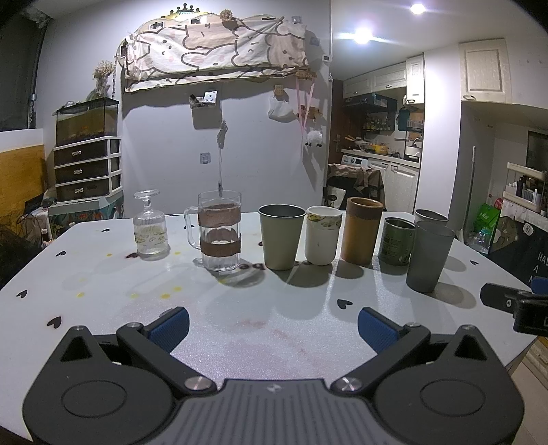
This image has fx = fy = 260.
Q1. Which has the larger depth value, pixel <362, 119> or pixel <156, 370>? Return JSON.
A1. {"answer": "pixel <362, 119>"}

Q2. Estimate the distance between the camera and pixel <150, 167>. Answer in meters. Round it. Return JSON.
A2. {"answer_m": 1.2}

Q3. Work out whether pixel <438, 317> or pixel <361, 42> is the more distant one. Return JSON.
A3. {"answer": "pixel <361, 42>"}

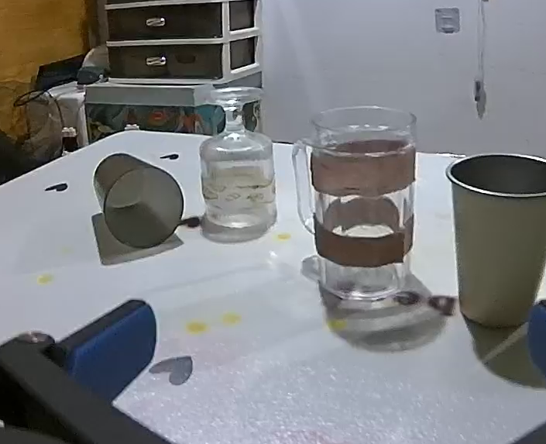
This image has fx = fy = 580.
Q4. Which has the larger depth value, pixel <259, 127> or pixel <387, 63>? Return JSON.
A4. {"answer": "pixel <259, 127>"}

Q5. Estimate the distance between the camera and pixel <449, 346>. Answer in meters. Round it. Return JSON.
A5. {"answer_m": 0.4}

Q6. Work out whether pixel <361, 225> or pixel <128, 72> is the more distant one. Return JSON.
A6. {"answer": "pixel <128, 72>"}

